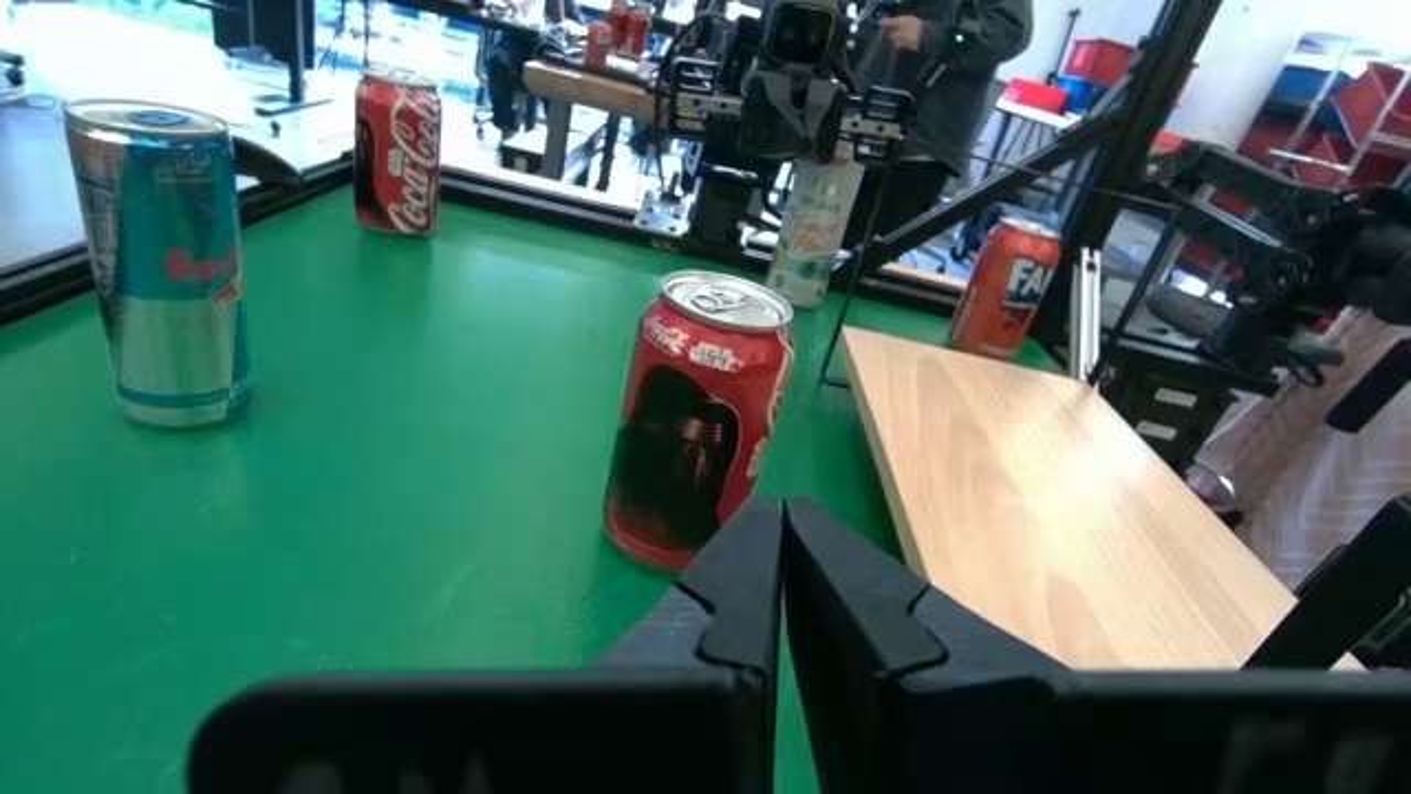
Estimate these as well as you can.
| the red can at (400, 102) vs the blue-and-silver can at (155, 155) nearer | blue-and-silver can |
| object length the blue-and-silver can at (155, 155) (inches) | 5.5 |
